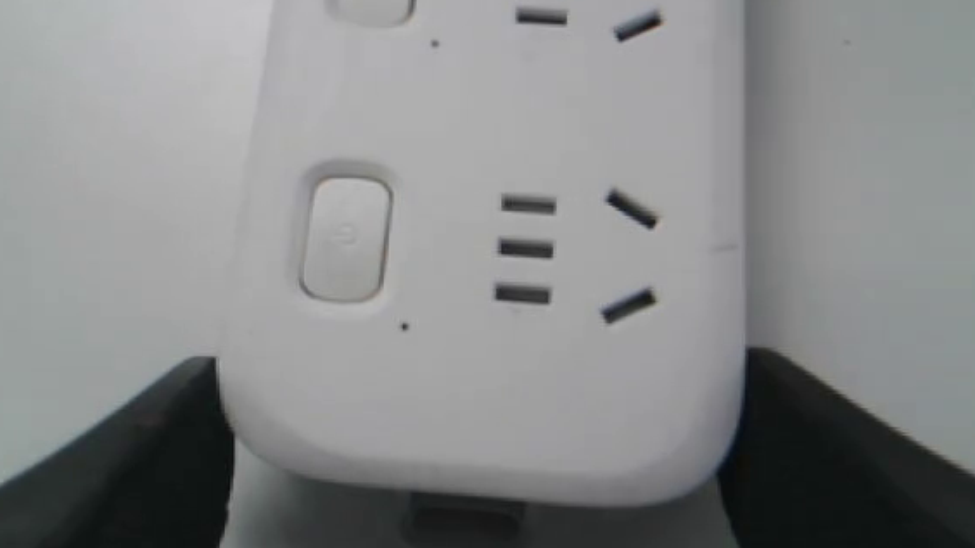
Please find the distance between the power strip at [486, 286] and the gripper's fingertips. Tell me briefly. From the end effector fingertips to the power strip at [486, 286] it is 1.1 inches.
